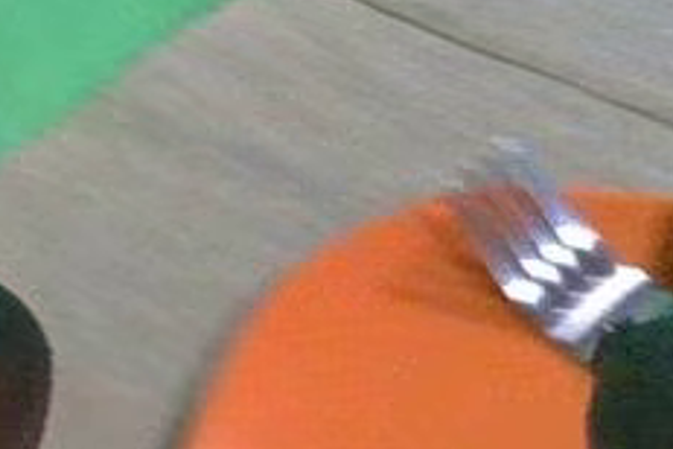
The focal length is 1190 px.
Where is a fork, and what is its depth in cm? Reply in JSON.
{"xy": [546, 255], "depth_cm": 26.3}
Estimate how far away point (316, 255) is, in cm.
27.1
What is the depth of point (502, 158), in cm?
27.1
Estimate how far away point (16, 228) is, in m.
0.31
